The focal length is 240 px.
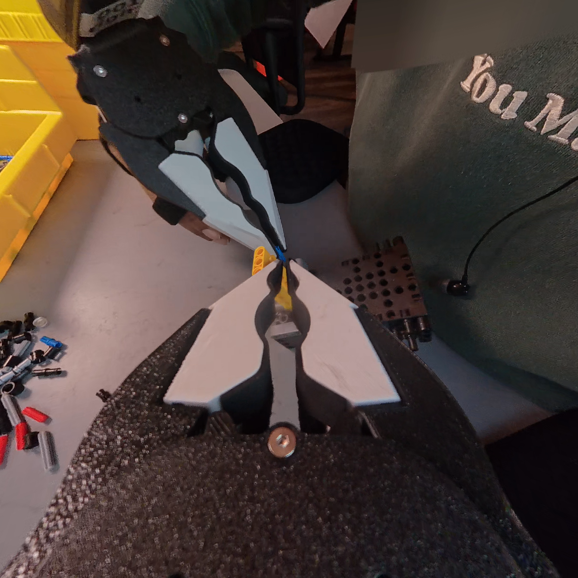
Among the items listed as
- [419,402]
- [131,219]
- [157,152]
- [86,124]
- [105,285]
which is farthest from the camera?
[86,124]

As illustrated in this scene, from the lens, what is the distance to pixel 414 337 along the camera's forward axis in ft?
0.472

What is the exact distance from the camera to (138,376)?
0.070m

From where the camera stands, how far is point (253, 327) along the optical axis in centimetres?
8.8

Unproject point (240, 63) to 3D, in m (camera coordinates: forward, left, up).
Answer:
(1.010, 0.200, 0.941)

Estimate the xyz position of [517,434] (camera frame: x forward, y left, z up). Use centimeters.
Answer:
(17.6, -16.6, -10.6)

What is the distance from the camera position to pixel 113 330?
0.197 meters

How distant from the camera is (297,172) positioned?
30.0 cm

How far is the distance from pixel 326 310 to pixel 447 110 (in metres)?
0.163

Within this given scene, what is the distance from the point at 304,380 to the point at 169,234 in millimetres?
241

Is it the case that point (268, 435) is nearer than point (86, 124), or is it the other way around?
point (268, 435)

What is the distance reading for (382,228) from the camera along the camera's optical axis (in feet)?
0.780

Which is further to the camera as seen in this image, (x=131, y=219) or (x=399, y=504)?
(x=131, y=219)

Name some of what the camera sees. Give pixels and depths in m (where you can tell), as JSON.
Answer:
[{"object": "grey table", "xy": [125, 281], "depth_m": 0.222}, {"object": "yellow beam", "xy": [283, 294]}, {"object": "green sweatshirt", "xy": [453, 203], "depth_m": 0.172}, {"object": "black cable", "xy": [456, 286]}]

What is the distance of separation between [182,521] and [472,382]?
23.5cm

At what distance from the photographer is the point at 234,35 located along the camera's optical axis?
0.755ft

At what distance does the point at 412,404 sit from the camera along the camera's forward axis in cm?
6.4

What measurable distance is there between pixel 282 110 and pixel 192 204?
116.6 cm
